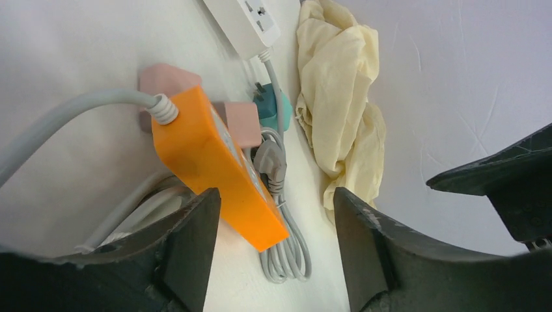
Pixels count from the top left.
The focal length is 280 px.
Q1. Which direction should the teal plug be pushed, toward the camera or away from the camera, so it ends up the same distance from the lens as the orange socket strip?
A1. toward the camera

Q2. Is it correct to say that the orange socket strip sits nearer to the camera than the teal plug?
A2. yes

